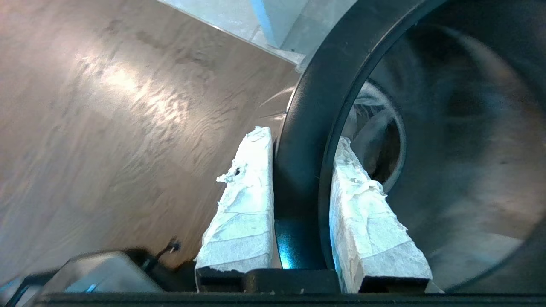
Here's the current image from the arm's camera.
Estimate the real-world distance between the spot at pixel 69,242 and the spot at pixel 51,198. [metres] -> Approx. 0.166 m
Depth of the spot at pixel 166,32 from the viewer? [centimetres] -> Approx. 93.6 cm
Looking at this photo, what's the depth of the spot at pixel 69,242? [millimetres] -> Approx. 861 mm
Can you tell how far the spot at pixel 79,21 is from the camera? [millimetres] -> Approx. 1019 mm
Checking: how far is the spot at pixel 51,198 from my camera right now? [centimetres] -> Approx. 90.3 cm
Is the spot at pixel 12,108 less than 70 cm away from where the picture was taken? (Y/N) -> N
